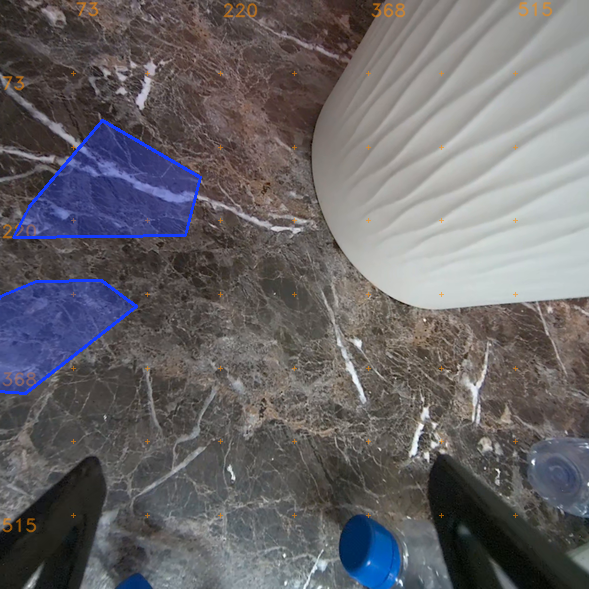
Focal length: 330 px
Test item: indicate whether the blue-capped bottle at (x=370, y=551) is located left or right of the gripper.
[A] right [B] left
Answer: A
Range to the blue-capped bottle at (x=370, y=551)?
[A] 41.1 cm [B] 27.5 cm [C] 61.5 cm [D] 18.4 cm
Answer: D
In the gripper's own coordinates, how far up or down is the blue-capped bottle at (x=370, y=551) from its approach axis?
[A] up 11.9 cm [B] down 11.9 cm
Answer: B
